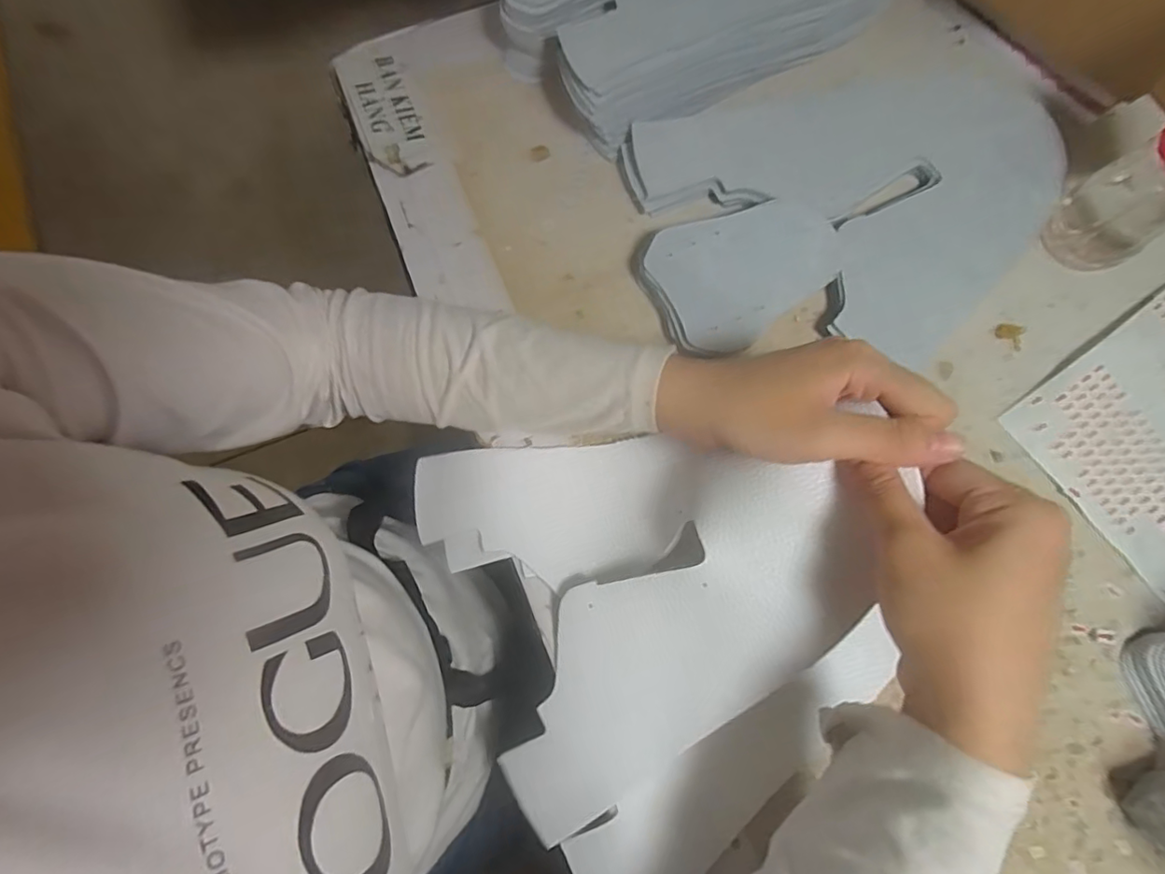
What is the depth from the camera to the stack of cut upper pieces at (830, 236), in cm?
37.8
